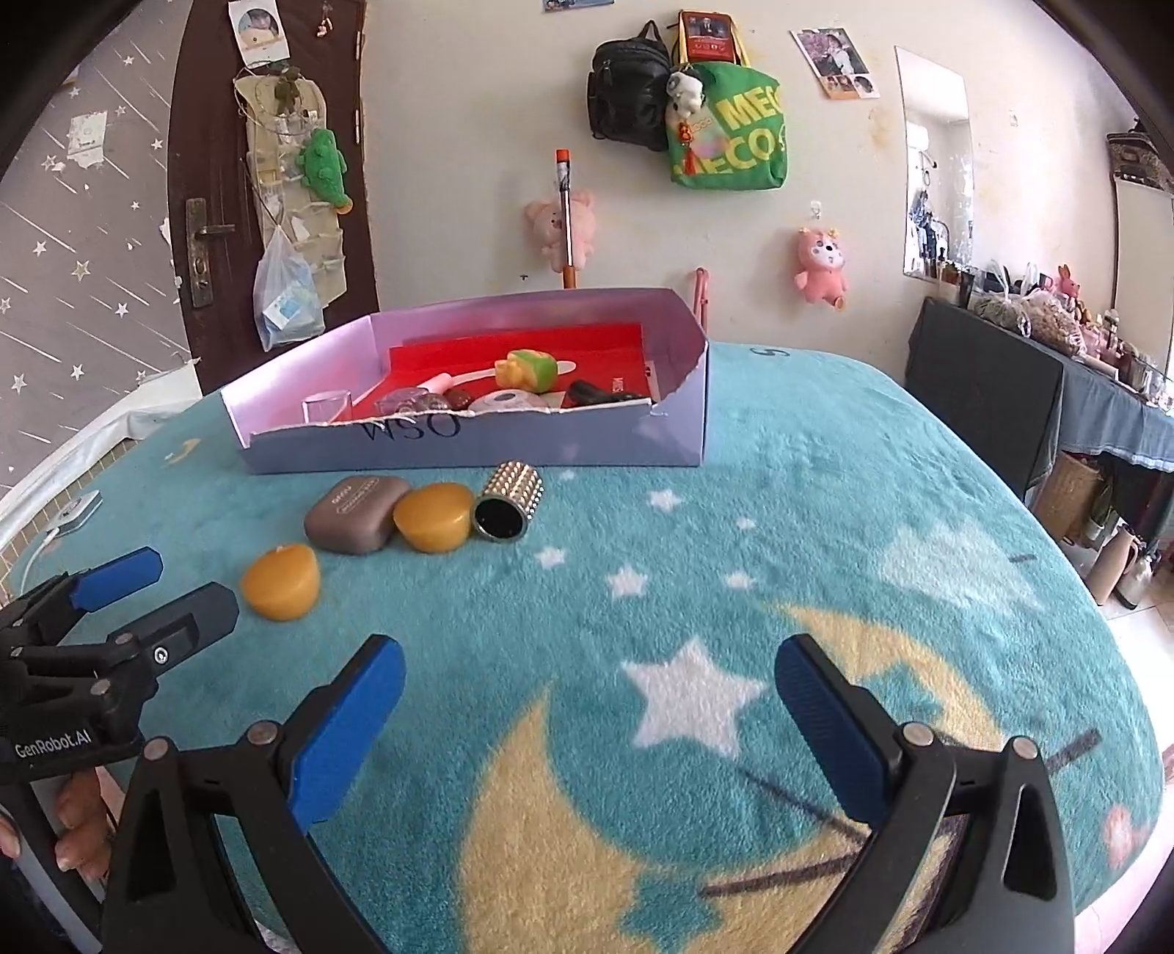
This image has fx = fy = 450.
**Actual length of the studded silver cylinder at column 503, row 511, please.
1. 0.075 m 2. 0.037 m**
2

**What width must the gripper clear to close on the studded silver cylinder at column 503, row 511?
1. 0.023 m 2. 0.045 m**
1

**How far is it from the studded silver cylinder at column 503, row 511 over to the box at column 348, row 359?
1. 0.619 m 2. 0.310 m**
2

